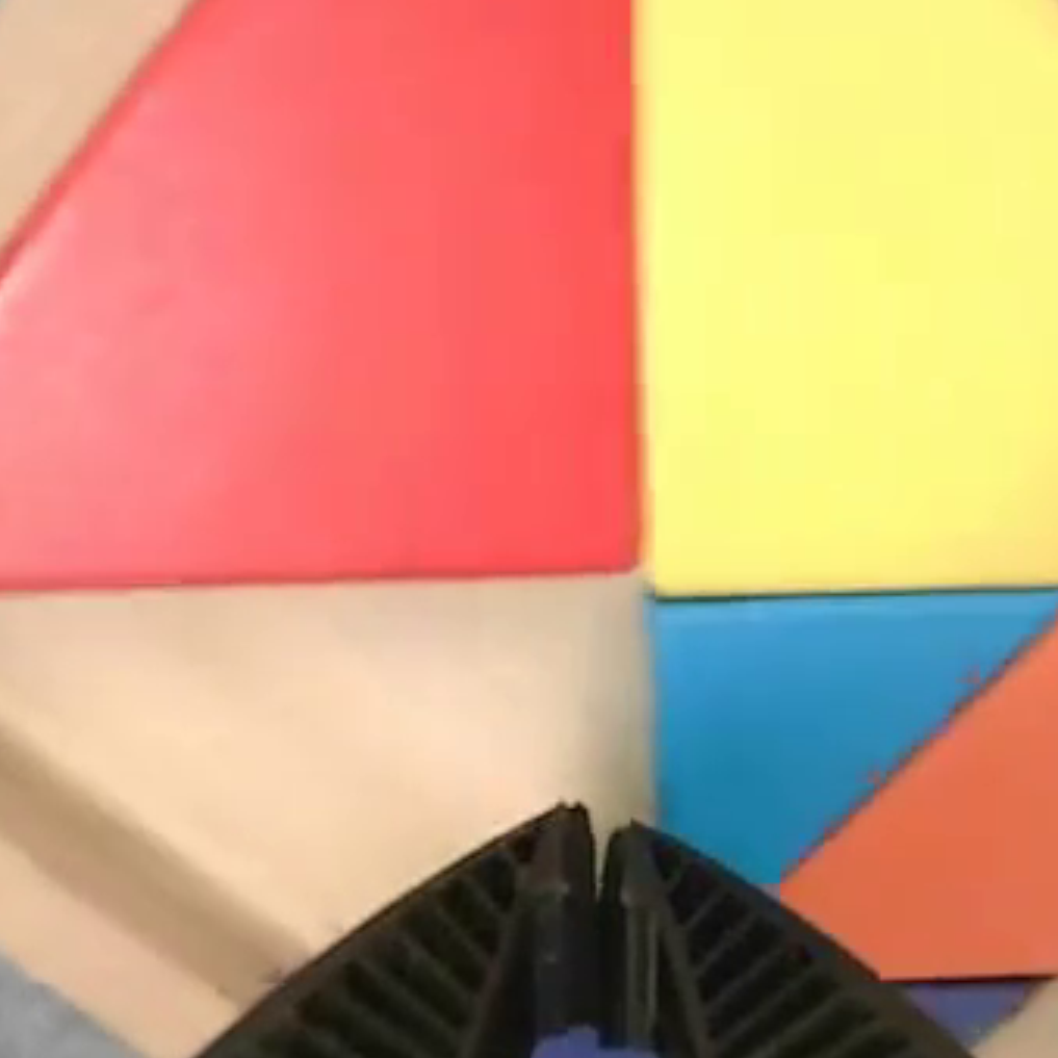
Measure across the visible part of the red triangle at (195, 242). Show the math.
Physical size: about 4.2 cm
Edges: (192, 9), (201, 583)
Apparent size = sqrt((201 - 192)^2 + (583 - 9)^2) = 574 px
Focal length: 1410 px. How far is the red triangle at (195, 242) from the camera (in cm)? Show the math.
Distance from the camera = focal length * physical size / apparent size = 1410 * 4.2 / 574 = 10.3 cm
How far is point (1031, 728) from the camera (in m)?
0.12
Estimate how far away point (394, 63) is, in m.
0.10
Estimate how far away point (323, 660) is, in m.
0.12
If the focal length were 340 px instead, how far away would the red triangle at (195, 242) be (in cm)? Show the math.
Distance from the camera = focal length * physical size / apparent size = 340 * 4.2 / 574 = 2.5 cm
